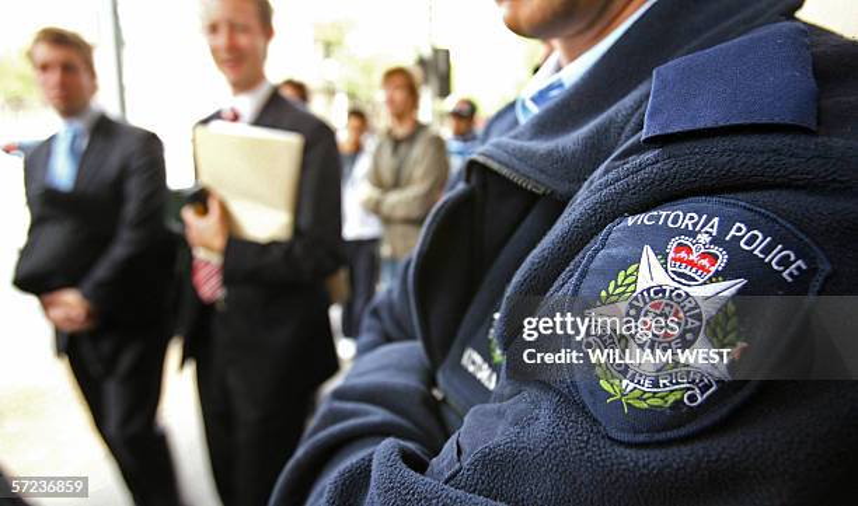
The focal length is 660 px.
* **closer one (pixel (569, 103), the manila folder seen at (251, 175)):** pixel (569, 103)
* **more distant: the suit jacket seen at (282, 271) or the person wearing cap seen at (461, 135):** the person wearing cap
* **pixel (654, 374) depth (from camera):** 0.6m
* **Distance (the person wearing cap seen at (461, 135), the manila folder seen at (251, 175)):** 2.6m
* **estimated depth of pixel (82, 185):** 1.7m
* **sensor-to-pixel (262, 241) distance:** 1.7m
